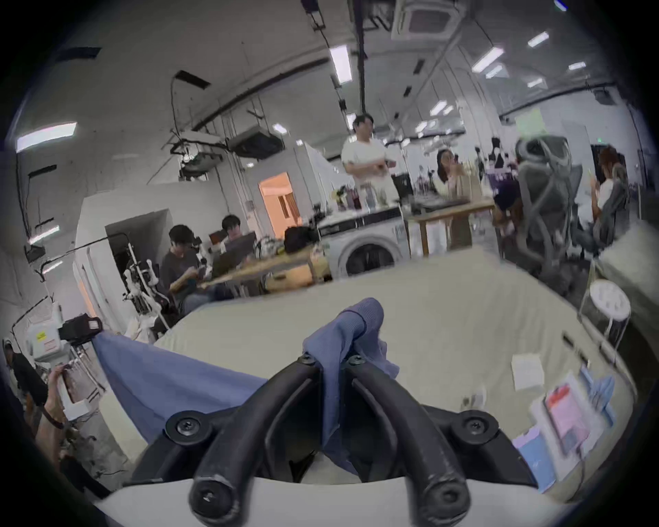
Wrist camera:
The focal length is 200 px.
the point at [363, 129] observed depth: 157.1 cm
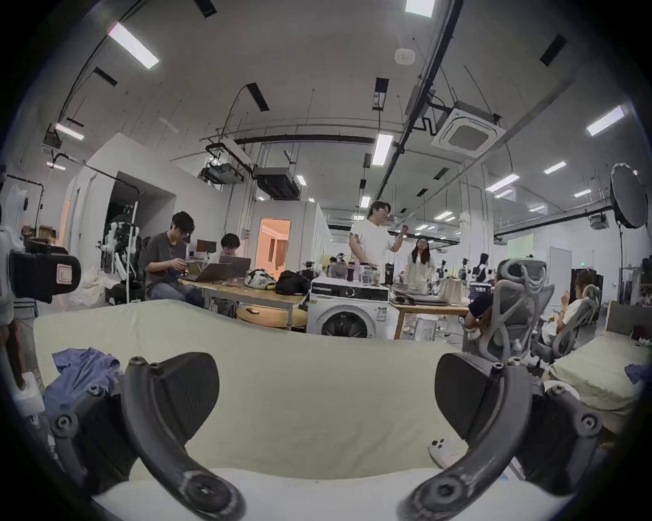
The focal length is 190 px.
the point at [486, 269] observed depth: 306.9 cm
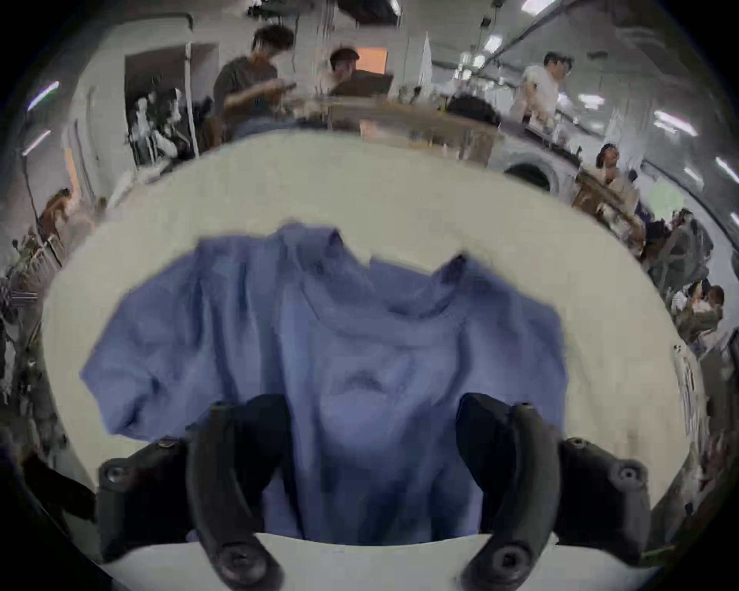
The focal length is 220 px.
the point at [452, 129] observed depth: 90.4 cm
